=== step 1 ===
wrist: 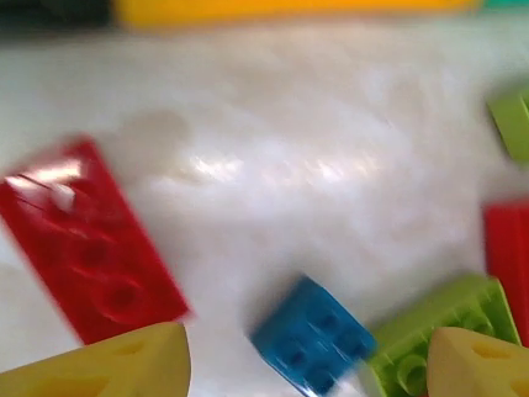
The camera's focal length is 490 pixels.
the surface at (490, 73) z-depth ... 204 millimeters
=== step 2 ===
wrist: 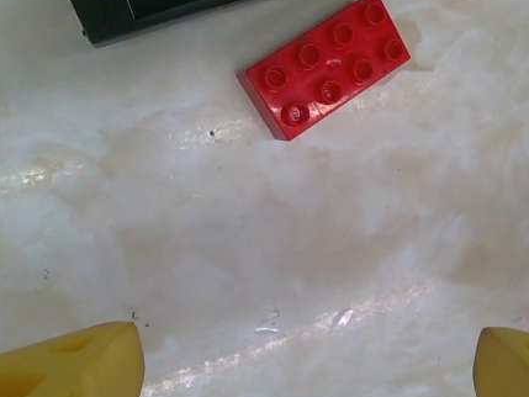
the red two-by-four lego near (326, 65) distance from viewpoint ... 188 millimeters
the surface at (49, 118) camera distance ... 183 millimeters
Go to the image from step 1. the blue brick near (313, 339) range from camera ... 172 millimeters
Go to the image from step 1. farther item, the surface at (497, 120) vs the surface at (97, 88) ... The surface at (497, 120)
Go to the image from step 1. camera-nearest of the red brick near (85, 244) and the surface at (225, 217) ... The red brick near (85, 244)
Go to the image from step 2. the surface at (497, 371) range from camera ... 83 millimeters
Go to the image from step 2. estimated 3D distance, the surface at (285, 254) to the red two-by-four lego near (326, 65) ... 83 millimeters
